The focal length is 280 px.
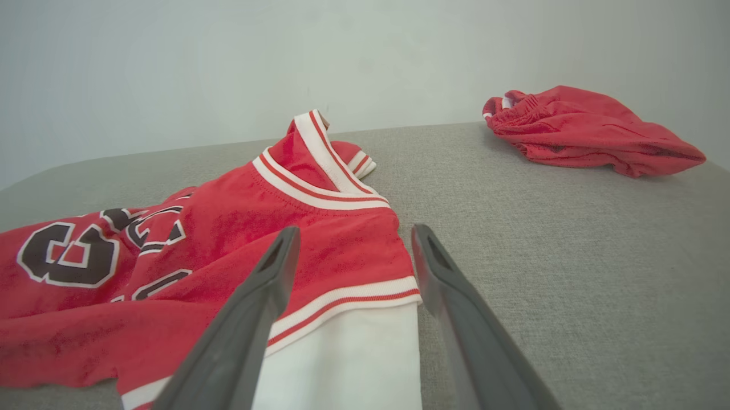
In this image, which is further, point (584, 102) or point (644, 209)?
point (584, 102)

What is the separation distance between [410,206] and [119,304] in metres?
0.206

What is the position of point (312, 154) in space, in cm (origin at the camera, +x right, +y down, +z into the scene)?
(-4.4, -5.8, 22.3)

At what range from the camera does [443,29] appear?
0.475 metres

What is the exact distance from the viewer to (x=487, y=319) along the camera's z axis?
69 mm

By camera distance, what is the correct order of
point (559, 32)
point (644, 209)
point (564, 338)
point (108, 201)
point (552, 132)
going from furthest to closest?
point (559, 32), point (108, 201), point (552, 132), point (644, 209), point (564, 338)

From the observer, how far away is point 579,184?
9.52 inches

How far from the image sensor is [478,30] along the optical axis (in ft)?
1.547

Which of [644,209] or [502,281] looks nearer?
[502,281]

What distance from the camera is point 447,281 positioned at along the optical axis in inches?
3.23

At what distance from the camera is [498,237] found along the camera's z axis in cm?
20.1

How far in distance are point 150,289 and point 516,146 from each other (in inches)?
13.54

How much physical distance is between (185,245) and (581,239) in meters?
0.267

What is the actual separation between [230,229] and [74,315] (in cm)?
9.6

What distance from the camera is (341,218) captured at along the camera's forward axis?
7.74 inches

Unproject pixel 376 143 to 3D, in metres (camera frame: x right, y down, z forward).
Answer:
(0.013, -0.108, 0.358)

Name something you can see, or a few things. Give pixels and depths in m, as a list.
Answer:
- jersey [228,250]: 0.176 m

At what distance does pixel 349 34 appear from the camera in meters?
0.487
